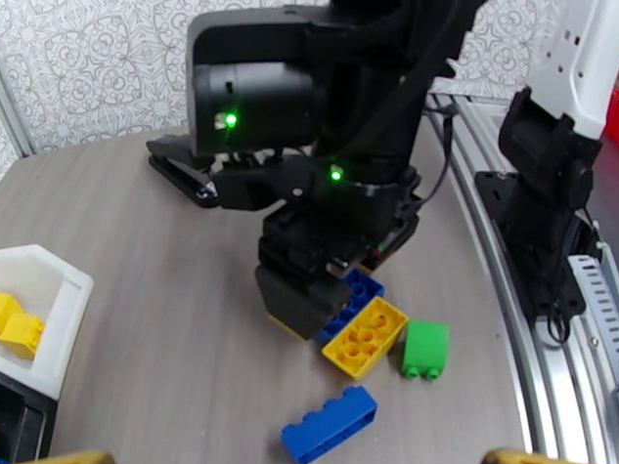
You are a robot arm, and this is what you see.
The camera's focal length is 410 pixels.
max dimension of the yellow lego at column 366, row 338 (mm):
62
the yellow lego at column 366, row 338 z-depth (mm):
299
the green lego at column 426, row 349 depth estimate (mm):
275
